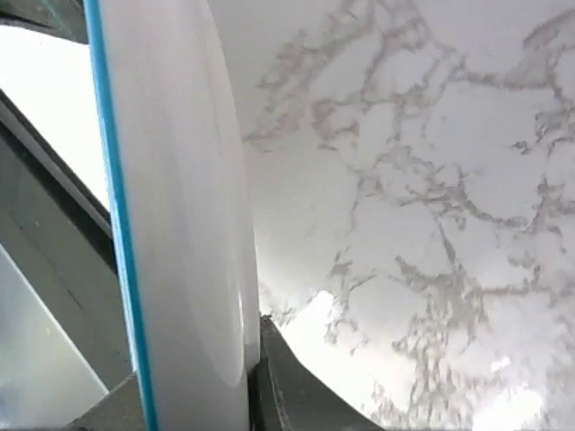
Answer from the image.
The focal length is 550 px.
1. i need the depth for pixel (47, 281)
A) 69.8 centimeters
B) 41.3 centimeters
B)
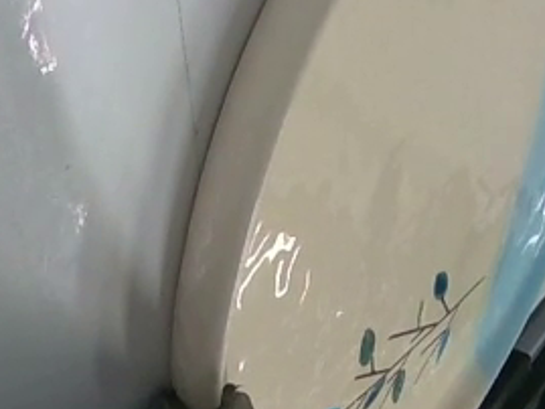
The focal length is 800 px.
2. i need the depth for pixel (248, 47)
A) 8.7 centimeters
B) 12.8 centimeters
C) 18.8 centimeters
B)
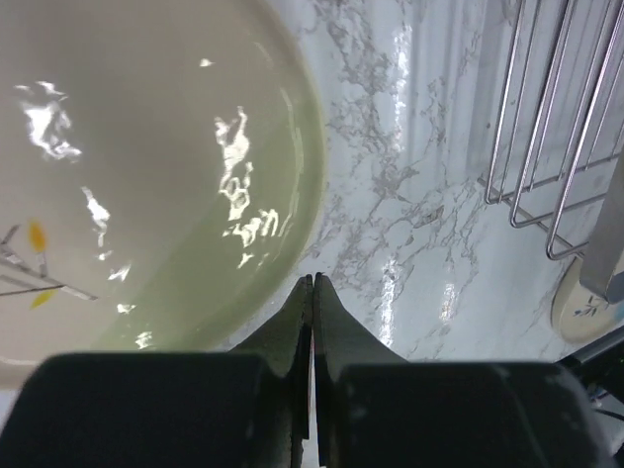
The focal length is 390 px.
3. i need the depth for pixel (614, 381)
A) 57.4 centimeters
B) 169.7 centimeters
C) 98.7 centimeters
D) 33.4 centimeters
A)
